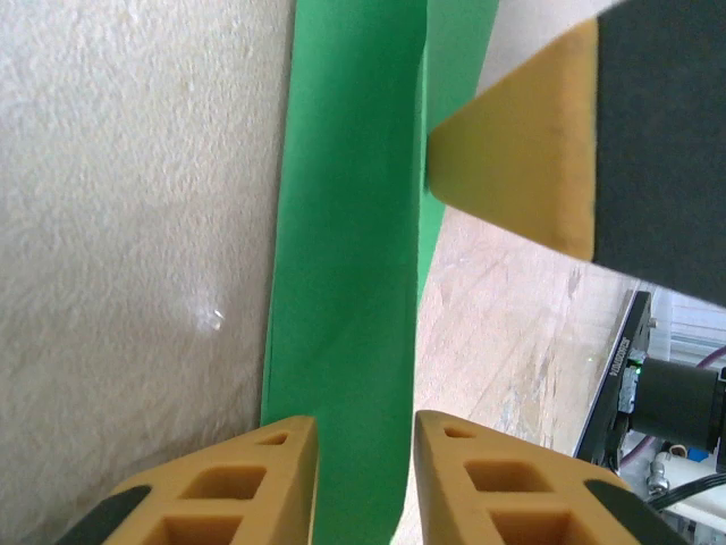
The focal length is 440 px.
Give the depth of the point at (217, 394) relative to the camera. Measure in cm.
8.5 centimetres.

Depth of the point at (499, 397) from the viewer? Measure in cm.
19.0 centimetres.

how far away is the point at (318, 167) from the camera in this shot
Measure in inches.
3.7 inches.

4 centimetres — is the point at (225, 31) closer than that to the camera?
Nope.

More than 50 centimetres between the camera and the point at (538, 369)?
Nope.

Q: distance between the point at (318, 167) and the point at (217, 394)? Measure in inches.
2.0 inches.

